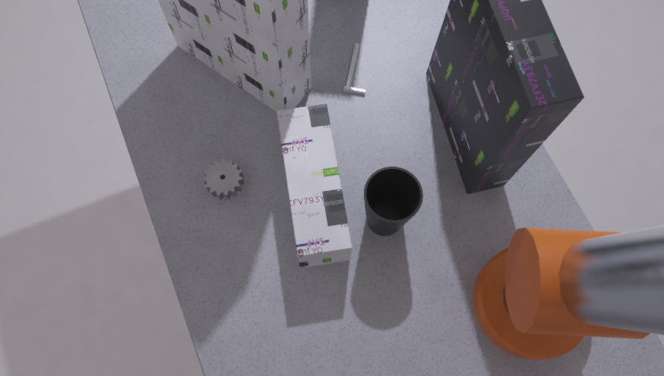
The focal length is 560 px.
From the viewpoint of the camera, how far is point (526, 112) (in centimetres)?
54.6

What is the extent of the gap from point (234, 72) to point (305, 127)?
14.9 cm

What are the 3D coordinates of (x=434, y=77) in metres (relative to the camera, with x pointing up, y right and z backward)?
(0.158, 0.147, -0.799)

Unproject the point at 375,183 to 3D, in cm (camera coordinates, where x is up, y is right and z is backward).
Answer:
(0.5, 5.4, -69.6)

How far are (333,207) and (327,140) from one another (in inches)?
3.56

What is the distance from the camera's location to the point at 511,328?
67.9 cm

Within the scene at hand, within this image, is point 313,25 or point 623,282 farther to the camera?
point 313,25

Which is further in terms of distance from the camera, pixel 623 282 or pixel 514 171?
pixel 514 171

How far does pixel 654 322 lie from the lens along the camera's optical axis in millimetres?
393

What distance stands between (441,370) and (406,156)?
0.958 ft

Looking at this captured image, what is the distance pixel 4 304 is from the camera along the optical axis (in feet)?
4.858

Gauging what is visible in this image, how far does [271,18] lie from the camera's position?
0.589 meters

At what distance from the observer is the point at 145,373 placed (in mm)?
1428

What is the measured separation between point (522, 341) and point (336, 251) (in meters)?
0.250

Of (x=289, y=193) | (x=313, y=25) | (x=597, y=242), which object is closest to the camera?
(x=597, y=242)

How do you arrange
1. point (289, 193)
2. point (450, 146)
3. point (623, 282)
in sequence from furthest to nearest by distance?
point (450, 146) → point (289, 193) → point (623, 282)

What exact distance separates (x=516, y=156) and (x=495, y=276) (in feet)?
0.502

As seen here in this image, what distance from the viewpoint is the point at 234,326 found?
0.708m

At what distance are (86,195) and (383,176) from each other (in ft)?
3.881

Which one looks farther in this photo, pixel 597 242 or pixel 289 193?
pixel 289 193

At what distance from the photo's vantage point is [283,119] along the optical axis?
729 mm

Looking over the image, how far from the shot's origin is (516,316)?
587 millimetres

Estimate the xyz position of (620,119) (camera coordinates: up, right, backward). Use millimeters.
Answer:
(209, 876, -1694)
